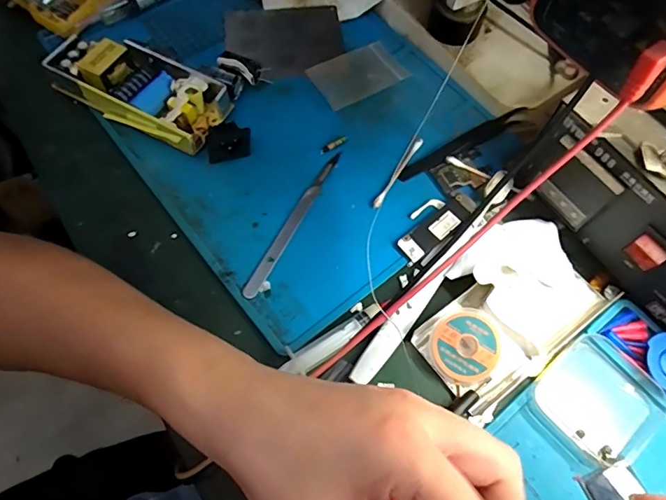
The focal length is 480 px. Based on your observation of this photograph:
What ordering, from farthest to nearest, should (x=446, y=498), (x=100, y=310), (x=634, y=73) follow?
(x=100, y=310)
(x=634, y=73)
(x=446, y=498)

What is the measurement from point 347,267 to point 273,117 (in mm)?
135

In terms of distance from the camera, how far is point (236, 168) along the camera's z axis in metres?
0.35

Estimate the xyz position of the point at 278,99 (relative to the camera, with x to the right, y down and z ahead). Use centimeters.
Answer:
(-4.3, -12.0, 37.7)

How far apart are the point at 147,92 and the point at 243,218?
0.388 ft

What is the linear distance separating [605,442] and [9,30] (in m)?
0.56

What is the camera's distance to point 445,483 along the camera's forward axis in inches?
6.95

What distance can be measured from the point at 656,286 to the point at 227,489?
1.080 feet

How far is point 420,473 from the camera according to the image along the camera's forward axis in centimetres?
17.7

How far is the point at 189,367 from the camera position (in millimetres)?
220

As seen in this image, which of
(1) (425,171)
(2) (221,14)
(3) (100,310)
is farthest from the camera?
(2) (221,14)

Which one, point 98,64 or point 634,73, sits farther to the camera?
point 98,64

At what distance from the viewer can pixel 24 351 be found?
0.825ft

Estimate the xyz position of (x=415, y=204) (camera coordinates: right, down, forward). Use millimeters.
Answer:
(60, -33, 347)

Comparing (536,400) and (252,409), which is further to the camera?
(536,400)

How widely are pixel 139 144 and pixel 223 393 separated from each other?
225 millimetres

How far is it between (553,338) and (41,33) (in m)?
0.46

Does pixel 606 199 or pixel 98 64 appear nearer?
pixel 606 199

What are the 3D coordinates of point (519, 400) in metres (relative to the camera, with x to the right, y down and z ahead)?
(0.113, 0.091, 0.290)

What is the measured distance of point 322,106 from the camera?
0.38m

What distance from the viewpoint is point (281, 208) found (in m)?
0.34

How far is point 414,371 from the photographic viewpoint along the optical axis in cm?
29.6

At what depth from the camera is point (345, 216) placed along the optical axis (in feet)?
1.12
